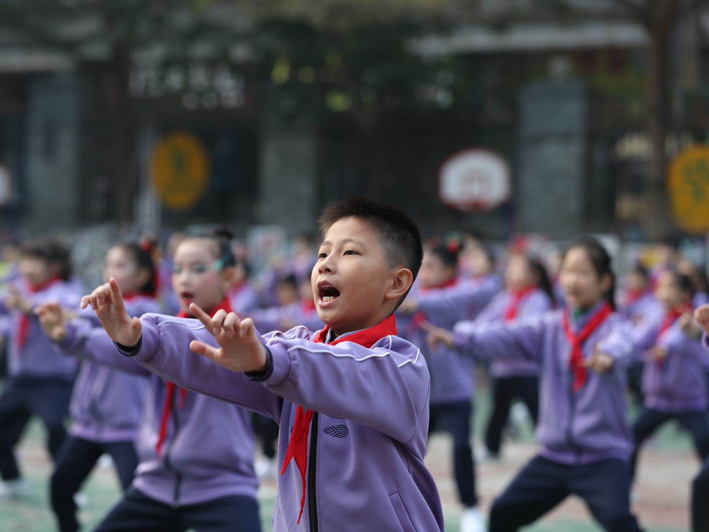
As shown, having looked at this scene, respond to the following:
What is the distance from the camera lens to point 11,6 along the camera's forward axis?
29.7 meters

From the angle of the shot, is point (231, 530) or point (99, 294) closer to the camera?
point (99, 294)

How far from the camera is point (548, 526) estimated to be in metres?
11.4

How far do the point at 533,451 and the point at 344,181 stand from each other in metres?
19.2

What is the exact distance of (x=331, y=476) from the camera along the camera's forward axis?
4898 millimetres

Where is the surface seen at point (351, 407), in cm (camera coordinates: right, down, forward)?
(-1, 32, 446)

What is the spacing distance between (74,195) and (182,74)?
6.66m

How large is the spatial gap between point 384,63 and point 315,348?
85.9 ft

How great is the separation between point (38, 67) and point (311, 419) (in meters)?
34.3

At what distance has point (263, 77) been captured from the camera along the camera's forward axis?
32552 millimetres

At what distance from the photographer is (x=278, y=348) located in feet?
14.0

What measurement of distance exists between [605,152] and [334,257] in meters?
28.2

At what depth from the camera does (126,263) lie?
941 cm

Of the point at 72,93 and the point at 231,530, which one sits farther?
the point at 72,93

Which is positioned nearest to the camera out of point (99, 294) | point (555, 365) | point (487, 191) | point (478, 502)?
point (99, 294)

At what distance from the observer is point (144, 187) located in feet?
126

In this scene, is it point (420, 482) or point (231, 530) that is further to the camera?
point (231, 530)

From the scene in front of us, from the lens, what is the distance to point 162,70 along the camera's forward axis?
32.0 m

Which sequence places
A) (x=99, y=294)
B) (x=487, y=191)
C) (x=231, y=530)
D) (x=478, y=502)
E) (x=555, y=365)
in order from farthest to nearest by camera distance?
(x=487, y=191) → (x=478, y=502) → (x=555, y=365) → (x=231, y=530) → (x=99, y=294)

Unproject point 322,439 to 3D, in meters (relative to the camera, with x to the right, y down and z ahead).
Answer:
(-0.08, 0.43, 4.94)

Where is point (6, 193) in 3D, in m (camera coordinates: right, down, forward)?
(-6.79, -1.41, 38.33)

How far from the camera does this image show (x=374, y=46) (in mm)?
30112

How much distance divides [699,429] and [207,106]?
23.9 meters
